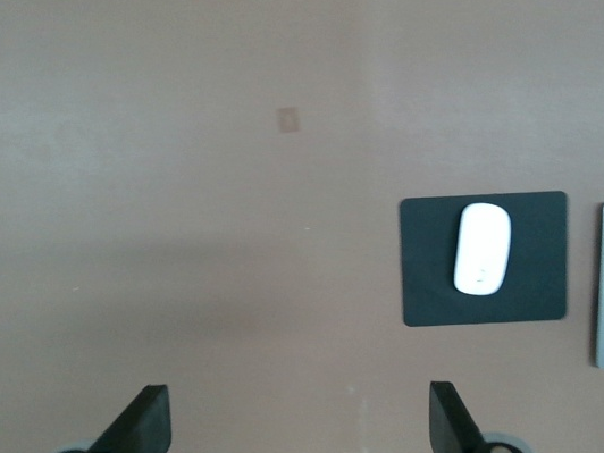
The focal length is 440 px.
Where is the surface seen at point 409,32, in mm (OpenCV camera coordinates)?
(127, -230, 512)

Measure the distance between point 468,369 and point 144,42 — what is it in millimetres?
572

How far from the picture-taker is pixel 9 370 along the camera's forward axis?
60.2 cm

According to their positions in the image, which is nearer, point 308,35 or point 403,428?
point 308,35

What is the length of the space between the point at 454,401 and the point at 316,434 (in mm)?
499

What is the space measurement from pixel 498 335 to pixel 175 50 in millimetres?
534

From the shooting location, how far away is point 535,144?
1.685 ft

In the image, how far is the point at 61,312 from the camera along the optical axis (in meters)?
0.587

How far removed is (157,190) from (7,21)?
269 mm

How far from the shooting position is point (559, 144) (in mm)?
511

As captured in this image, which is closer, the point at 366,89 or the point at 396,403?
the point at 366,89

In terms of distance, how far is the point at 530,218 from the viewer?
1.715ft

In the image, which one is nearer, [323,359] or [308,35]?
[308,35]

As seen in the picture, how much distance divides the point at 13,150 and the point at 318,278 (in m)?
0.414

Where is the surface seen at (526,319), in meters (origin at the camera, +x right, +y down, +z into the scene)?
(0.283, 0.118, 0.538)

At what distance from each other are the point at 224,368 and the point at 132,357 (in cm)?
12.1

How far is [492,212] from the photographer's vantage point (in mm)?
511

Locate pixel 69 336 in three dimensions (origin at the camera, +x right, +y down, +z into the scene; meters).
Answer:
(-0.302, 0.144, 0.590)

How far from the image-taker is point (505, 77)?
50.8 cm

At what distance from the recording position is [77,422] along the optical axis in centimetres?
60.3

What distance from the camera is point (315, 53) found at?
1.718 ft
